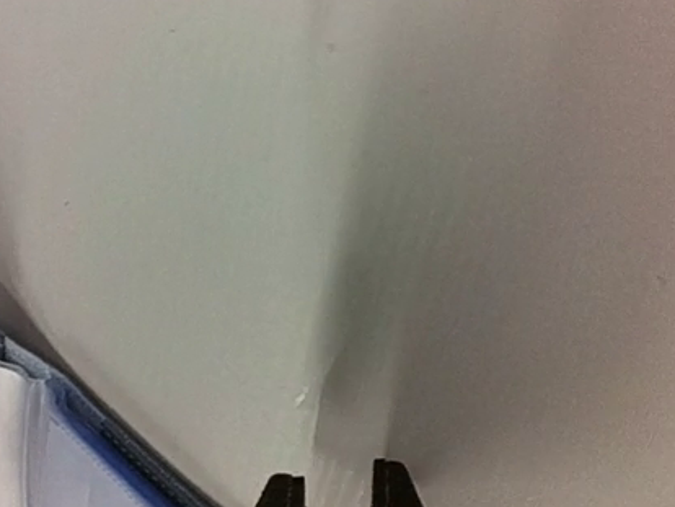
Q1. Estimate depth: pixel (49, 287).
Options: 9.3 cm | 14.8 cm
A1. 14.8 cm

Q2. Please verify whether the lens is less than 5 cm from pixel (155, 227).
Options: Yes | No
A2. No

Q3. What is the distance between the camera and pixel (519, 463)?
Options: 52.8 cm | 29.3 cm | 9.0 cm | 16.2 cm
A3. 9.0 cm

